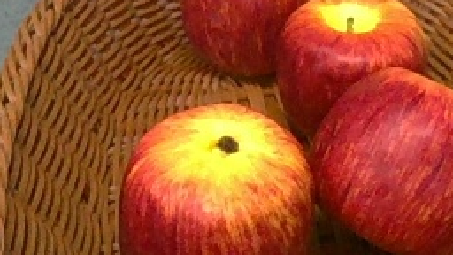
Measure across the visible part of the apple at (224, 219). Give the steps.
True size ≈ 6.4 cm
Opposite edges: (119, 219), (314, 219)
Size in pixels = 314 − 119 = 195 px
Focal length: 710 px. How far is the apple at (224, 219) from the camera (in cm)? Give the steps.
Distance from the camera = focal length × true size / size in pixels = 710 × 6.4 / 195 = 23.3 cm
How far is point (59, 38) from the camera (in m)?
0.322
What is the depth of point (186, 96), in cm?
36.8
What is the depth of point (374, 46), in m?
0.294
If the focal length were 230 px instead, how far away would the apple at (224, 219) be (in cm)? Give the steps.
Distance from the camera = focal length × true size / size in pixels = 230 × 6.4 / 195 = 7.5 cm
